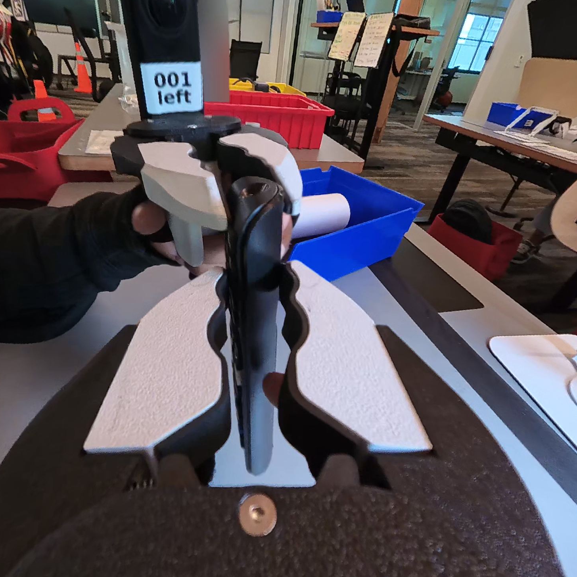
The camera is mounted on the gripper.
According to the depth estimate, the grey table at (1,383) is 290 millimeters from the camera.
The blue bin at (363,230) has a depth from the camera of 468 millimeters.
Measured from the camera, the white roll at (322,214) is 573 millimeters away.
